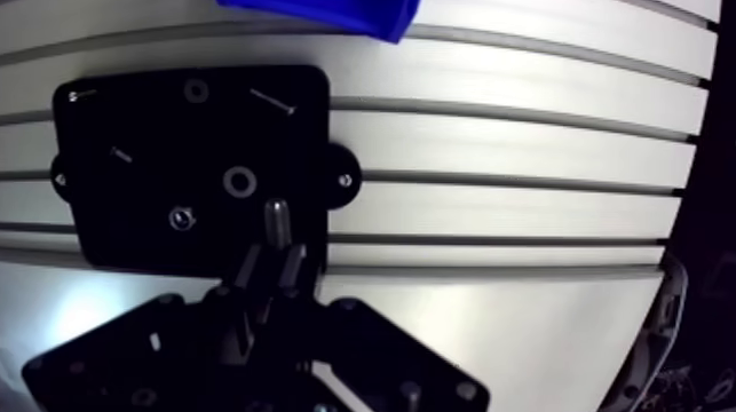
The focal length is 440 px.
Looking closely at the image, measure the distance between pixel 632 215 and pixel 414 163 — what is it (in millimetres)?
199

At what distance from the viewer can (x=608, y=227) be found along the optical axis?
329 mm

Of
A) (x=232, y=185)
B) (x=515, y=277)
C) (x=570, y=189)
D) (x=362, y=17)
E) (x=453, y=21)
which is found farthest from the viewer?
(x=515, y=277)

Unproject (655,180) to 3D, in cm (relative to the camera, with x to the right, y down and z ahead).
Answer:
(24.2, -2.3, 31.2)

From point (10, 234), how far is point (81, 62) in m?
0.189

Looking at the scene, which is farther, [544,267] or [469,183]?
[544,267]

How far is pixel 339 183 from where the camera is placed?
0.293 meters

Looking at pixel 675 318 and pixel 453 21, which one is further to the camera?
pixel 675 318

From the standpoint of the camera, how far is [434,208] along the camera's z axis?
12.43 inches

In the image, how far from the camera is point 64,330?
34.2 centimetres

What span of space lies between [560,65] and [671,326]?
0.954 feet

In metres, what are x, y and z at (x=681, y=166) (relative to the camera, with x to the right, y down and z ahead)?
(0.272, -0.036, 0.308)

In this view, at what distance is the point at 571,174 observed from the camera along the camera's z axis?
0.308m

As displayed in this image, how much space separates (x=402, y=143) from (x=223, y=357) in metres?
0.211

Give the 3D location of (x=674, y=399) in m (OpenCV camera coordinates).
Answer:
(1.584, 0.976, 1.679)

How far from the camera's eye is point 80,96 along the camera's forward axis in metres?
0.253

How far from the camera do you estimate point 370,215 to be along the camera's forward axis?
1.037 ft

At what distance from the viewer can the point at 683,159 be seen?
1.000 ft

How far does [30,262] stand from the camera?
12.15 inches

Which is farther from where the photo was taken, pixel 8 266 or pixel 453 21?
pixel 8 266

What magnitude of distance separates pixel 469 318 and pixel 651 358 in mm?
230

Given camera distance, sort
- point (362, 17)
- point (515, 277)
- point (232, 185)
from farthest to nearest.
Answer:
point (515, 277) > point (232, 185) > point (362, 17)

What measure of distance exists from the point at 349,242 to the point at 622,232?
23.3cm
